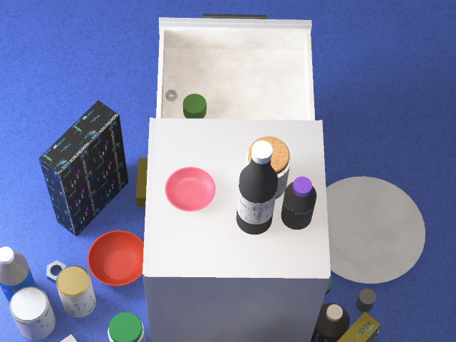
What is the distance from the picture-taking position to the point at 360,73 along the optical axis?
2261 mm

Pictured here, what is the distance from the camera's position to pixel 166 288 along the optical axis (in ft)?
5.270

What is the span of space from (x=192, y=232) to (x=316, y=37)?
865 mm

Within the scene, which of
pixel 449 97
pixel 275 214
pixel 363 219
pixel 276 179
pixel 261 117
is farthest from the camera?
pixel 449 97

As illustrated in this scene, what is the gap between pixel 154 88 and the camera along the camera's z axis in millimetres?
2226

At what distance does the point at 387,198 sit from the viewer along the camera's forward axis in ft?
6.872

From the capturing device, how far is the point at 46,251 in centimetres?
202.5

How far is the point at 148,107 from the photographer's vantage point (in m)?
2.202

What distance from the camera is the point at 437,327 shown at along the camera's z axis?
1.968 meters

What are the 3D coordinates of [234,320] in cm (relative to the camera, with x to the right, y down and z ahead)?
(1.1, 27.0, 174.5)

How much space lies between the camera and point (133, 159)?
2136 millimetres

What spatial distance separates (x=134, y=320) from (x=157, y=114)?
404 mm

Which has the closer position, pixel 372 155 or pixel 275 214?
pixel 275 214

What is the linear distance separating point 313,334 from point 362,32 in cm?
79.1

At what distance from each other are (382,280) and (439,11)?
736 millimetres

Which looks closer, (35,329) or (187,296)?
(187,296)

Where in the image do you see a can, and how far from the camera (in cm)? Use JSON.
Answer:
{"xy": [76, 291], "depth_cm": 185.4}

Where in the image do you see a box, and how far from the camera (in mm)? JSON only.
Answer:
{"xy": [85, 167], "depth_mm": 1877}

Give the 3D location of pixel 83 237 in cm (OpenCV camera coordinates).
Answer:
(-30.4, 14.0, 204.2)
